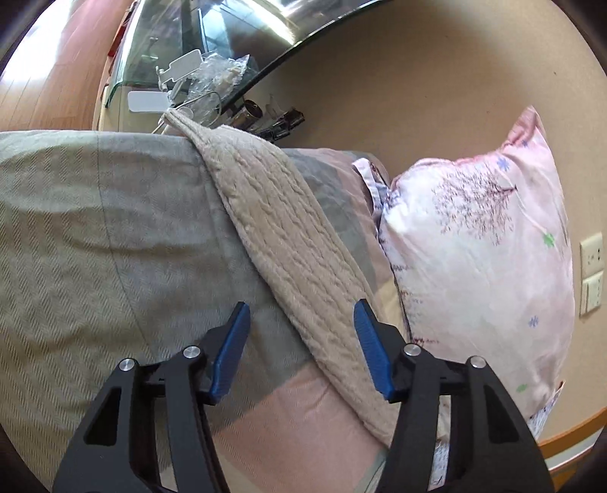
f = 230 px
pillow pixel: column 474, row 266
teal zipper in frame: N
